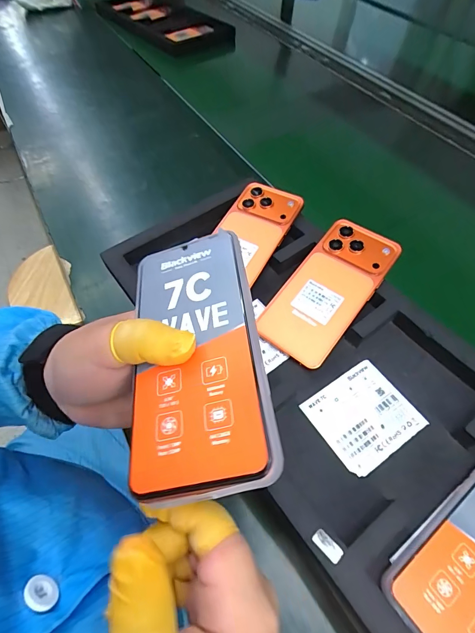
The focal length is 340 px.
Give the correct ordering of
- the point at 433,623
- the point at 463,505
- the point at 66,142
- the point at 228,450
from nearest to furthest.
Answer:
the point at 228,450 → the point at 433,623 → the point at 463,505 → the point at 66,142

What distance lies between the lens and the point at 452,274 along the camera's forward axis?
73.8cm

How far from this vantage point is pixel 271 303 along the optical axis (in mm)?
350

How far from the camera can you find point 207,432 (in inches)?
6.74

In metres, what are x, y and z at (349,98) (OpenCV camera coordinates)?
(0.270, -0.529, 0.811)

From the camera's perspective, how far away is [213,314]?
0.687 ft

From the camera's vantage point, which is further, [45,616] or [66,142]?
[66,142]

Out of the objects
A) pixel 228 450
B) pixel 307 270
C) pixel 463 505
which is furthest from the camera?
pixel 307 270

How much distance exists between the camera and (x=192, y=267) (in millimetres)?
238

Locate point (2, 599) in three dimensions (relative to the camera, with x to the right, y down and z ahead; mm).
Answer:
(-123, 148, 179)

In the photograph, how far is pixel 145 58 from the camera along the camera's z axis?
0.980m

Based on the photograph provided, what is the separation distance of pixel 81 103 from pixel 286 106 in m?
0.522

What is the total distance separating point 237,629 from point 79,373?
14.8 centimetres

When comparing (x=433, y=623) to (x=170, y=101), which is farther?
(x=170, y=101)

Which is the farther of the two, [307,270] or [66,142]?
[66,142]

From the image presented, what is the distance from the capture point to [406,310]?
0.335 meters

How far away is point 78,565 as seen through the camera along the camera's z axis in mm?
230

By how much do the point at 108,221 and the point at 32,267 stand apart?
0.446 meters

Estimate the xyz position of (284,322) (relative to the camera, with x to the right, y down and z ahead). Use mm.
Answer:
(46, 6, 339)

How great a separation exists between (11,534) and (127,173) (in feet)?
2.022

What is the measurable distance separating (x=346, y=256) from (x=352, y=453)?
0.193 meters

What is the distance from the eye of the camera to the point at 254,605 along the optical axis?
15.2 cm

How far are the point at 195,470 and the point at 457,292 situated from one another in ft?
2.555
